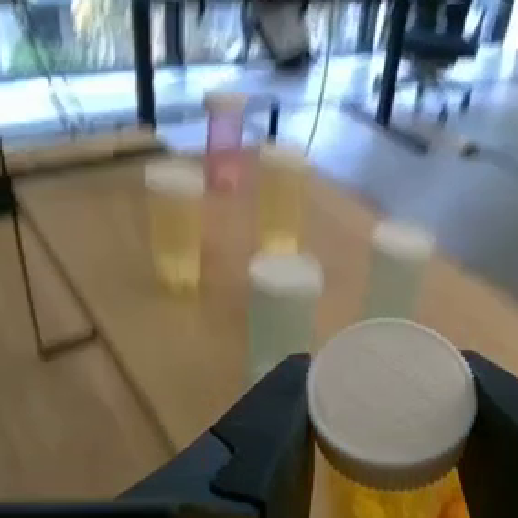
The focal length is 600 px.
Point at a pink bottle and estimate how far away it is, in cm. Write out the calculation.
Pixel: (227, 158)
Edge pixels: (225, 92), (225, 189)
Span in pixels = 189 - 92 = 97 px
True span ≈ 6.5 cm
Distance from the camera = focal length * true span / span in pixels = 600 * 6.5 / 97 = 40.2 cm
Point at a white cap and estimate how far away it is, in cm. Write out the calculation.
Pixel: (388, 376)
Edge pixels: (390, 319), (390, 487)
Span in pixels = 487 - 319 = 168 px
True span ≈ 2.6 cm
Distance from the camera = focal length * true span / span in pixels = 600 * 2.6 / 168 = 9.3 cm
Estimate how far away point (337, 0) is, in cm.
254.7
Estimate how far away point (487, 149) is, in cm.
322.8
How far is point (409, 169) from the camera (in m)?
2.905
